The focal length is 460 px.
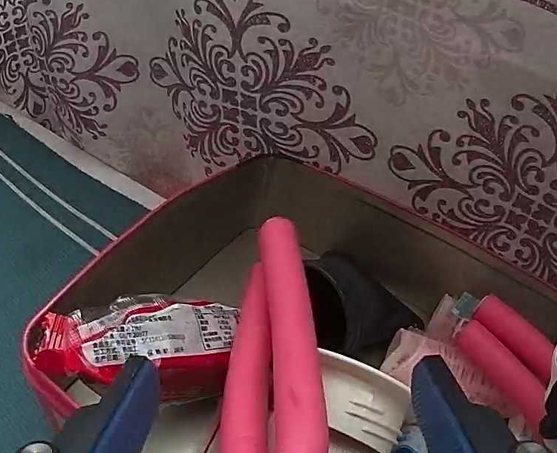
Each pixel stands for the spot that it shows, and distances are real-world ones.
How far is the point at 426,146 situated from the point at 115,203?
7.48 inches

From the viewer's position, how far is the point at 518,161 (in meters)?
0.183

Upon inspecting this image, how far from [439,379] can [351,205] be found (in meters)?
0.158

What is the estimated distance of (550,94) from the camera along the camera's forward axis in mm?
155

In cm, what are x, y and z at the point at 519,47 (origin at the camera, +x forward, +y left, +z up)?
(15.0, -9.3, 7.0)

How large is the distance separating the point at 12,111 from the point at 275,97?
0.264m

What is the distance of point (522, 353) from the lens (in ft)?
0.593

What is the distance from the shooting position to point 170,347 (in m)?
0.149

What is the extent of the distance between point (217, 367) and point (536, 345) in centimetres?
14.0

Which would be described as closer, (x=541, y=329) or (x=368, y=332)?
(x=368, y=332)

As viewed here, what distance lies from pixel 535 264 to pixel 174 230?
0.183 m

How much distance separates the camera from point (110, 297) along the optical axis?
0.180 m

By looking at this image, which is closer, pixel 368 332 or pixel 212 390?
pixel 212 390

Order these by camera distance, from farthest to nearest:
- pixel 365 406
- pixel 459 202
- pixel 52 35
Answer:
pixel 52 35 > pixel 459 202 > pixel 365 406

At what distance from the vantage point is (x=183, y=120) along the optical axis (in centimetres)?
27.6

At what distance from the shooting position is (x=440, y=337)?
21.5 cm

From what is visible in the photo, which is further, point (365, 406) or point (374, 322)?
point (374, 322)

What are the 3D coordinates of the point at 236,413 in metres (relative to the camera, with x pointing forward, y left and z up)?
(0.139, 0.014, -0.061)

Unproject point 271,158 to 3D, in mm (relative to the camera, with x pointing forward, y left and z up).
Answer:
(249, 4, 37)

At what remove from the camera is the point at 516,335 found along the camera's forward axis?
184 millimetres

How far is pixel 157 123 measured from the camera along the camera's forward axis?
28.7 centimetres

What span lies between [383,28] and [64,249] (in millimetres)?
208

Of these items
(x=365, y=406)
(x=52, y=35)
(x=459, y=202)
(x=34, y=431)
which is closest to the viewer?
(x=365, y=406)
